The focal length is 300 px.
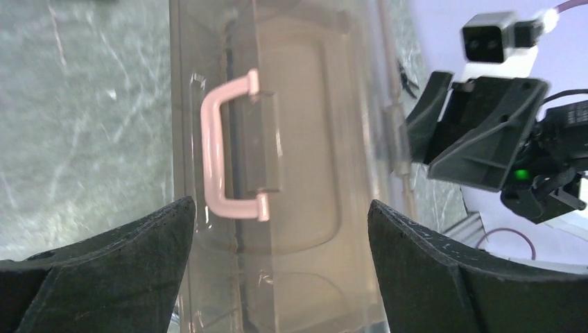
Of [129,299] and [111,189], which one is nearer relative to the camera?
[129,299]

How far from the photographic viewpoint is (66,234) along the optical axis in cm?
37.1

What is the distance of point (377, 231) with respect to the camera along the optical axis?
13.0 centimetres

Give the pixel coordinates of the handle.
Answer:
(221, 149)

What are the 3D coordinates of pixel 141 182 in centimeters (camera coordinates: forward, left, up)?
(42.5, 21.6, -2.0)

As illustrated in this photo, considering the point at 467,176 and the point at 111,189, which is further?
the point at 111,189

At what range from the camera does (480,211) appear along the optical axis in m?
0.870

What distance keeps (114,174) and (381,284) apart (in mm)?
403

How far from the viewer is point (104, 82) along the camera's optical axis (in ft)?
1.374

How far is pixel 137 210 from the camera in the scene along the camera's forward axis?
41.7cm

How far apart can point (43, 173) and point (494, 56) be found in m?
0.530

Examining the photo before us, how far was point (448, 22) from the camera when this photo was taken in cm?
81.6

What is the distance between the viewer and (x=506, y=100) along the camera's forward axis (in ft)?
0.829

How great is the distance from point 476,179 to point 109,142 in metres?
0.445

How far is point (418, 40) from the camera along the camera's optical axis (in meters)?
0.849

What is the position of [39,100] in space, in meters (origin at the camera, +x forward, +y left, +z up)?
(0.377, 0.324, 0.086)

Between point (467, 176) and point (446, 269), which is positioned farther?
point (467, 176)

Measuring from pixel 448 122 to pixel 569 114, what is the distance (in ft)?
0.368
